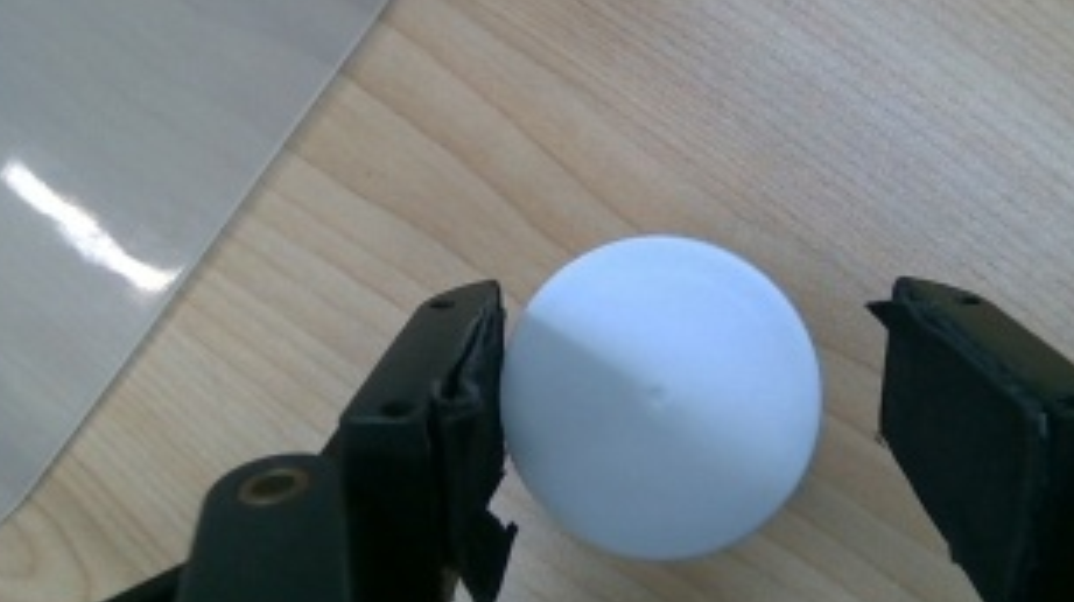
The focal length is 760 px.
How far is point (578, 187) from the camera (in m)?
0.151
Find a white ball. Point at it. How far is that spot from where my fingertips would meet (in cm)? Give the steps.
Where the fingertips would meet: at (692, 324), depth: about 11.2 cm
White ball: at (662, 393), depth: about 9.3 cm
Forward = object depth - fingertip depth = 9.3 - 11.2 = -1.9 cm
Right of the fingertips: about -0.5 cm
Down from the fingertips: about 0.7 cm
Distance = sqrt(forward^2 + right^2 + down^2) = sqrt((-1.9)^2 + (-0.5)^2 + 0.7^2) = 2.1 cm
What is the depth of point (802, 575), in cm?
14.1
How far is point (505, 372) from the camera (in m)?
0.095
